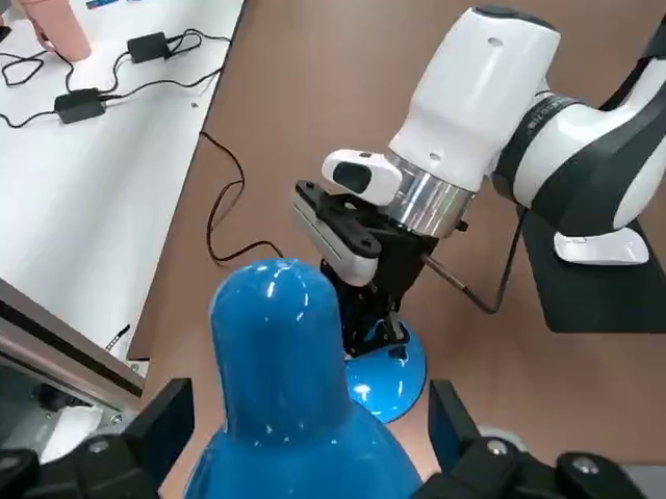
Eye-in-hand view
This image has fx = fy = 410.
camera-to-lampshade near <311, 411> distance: 12.8 cm
